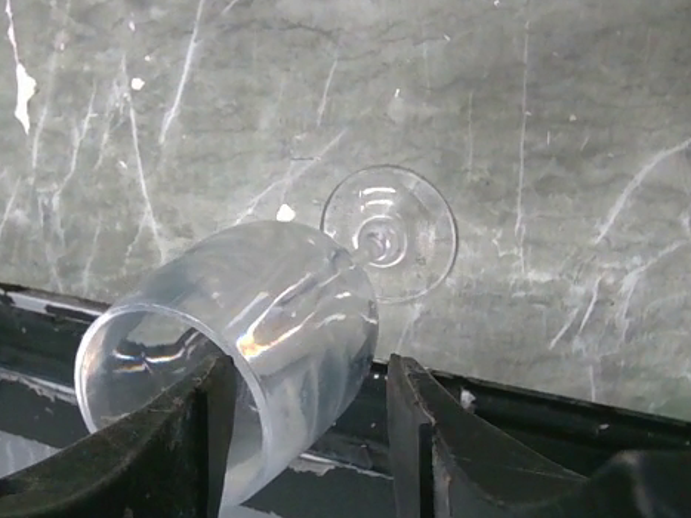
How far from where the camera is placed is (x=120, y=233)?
1.242ft

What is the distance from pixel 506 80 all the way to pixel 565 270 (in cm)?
8.7

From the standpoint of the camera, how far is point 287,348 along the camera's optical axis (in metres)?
0.161

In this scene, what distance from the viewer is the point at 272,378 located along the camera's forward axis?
0.153 metres

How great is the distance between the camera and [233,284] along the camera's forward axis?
0.547 ft

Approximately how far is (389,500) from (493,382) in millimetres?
98

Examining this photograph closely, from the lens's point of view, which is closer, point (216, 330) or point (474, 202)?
point (216, 330)

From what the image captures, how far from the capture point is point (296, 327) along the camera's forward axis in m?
0.167

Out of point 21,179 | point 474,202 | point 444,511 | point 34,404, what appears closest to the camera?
point 444,511

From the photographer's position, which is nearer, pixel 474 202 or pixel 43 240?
pixel 474 202

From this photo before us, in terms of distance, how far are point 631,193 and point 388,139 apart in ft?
0.354

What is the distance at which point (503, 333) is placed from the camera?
309 mm

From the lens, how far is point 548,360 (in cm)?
30.5

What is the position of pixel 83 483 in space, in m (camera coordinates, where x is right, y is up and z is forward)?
(-0.029, -0.024, 0.068)

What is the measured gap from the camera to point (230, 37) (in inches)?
12.41

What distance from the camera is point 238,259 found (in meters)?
0.180

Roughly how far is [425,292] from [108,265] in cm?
19.8

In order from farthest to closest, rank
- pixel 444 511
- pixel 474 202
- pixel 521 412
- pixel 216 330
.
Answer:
pixel 521 412 > pixel 474 202 > pixel 216 330 > pixel 444 511

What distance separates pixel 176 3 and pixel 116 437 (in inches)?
11.05

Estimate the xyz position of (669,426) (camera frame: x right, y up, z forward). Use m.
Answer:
(0.148, -0.077, 0.292)

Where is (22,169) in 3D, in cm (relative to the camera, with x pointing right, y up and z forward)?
(-19.8, 5.5, 39.2)

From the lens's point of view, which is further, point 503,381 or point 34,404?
point 34,404

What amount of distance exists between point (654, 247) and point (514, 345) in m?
0.077
